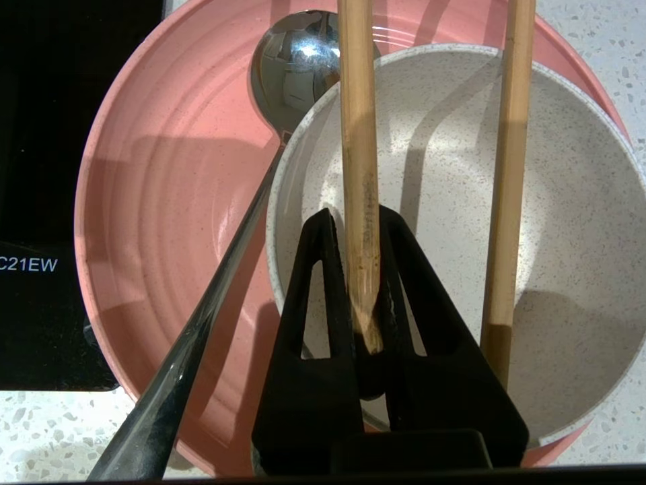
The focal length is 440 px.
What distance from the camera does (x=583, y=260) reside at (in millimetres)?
155

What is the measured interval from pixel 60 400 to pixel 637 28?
0.991 ft

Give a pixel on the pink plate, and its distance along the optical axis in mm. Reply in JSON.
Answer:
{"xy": [155, 222], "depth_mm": 161}

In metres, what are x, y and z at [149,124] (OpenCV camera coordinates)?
(-0.064, -0.043, 0.159)

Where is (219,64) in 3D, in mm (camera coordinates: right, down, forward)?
(-41, -70, 171)

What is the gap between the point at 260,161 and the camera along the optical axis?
6.97 inches

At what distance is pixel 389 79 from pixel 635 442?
0.577 ft

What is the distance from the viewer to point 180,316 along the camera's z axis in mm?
159

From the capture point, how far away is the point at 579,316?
150 mm

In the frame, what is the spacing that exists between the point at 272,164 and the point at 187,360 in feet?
0.272

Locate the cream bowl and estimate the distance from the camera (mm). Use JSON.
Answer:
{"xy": [572, 222], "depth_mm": 160}

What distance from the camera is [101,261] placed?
142 millimetres

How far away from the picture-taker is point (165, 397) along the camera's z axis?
12.7 centimetres

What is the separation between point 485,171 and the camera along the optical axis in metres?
0.177

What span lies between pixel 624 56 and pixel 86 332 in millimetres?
266

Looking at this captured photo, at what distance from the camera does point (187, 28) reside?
0.513ft
